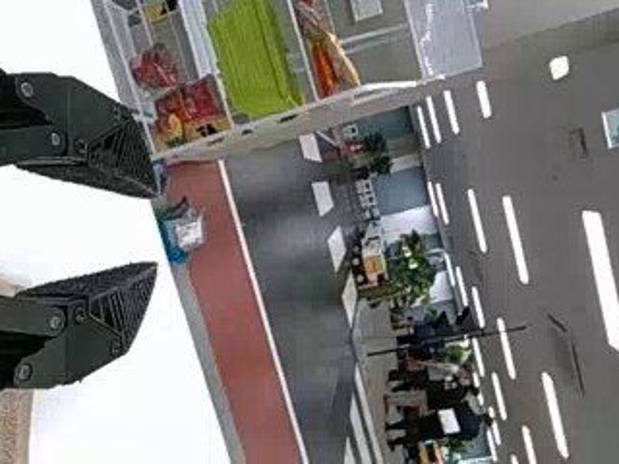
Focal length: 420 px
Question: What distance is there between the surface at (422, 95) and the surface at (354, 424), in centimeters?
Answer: 407.0 centimeters

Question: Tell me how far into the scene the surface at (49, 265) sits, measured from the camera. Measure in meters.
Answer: 0.293 meters

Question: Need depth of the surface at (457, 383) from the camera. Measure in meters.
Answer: 6.771 meters

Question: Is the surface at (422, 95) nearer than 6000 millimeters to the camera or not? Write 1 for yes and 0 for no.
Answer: 1

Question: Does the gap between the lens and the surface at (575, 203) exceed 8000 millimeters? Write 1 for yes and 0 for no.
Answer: 0

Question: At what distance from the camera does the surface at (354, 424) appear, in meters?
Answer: 5.047 meters

